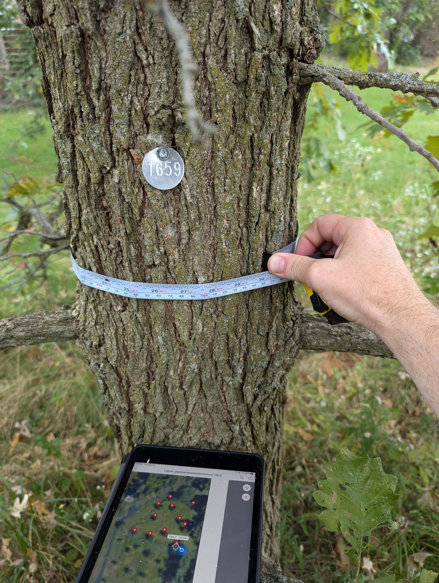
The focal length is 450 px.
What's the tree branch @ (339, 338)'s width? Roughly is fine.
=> 29 mm
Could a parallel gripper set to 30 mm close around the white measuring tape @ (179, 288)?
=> yes
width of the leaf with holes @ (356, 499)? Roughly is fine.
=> 103 mm
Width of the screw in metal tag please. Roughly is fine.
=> 35 mm
